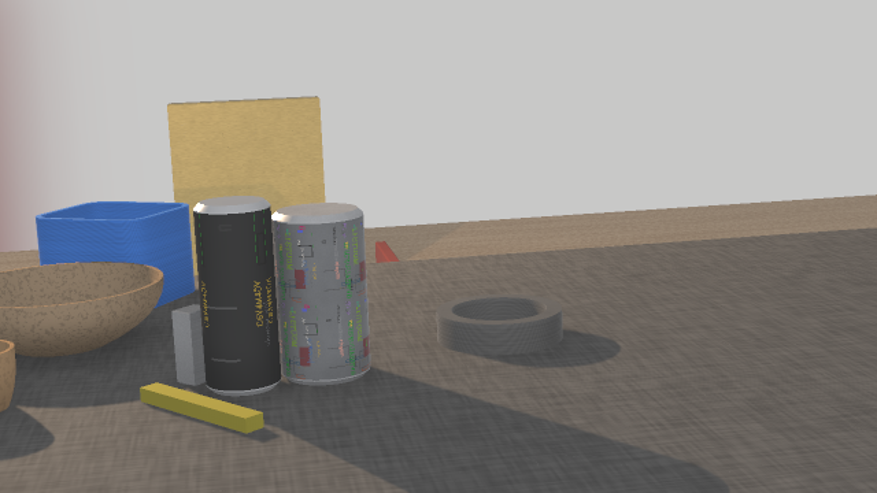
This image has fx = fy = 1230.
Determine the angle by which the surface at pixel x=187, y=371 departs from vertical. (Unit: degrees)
0°.
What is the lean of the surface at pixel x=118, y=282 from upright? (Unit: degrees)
26°.
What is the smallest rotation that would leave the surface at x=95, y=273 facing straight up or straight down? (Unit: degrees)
78°.
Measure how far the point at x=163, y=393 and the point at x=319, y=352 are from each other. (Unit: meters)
0.110m.
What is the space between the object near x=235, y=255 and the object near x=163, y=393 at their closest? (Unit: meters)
0.024m.
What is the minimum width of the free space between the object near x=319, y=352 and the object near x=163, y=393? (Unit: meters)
0.073m.
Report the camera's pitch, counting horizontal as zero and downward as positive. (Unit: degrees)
11°.
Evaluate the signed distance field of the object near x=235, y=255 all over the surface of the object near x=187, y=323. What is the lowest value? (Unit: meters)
0.005m.
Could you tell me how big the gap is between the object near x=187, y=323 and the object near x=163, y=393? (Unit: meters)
0.029m.
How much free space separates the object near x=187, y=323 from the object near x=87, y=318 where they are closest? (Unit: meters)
0.084m.
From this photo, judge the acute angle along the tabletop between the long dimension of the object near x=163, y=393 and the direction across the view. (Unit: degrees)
41°.
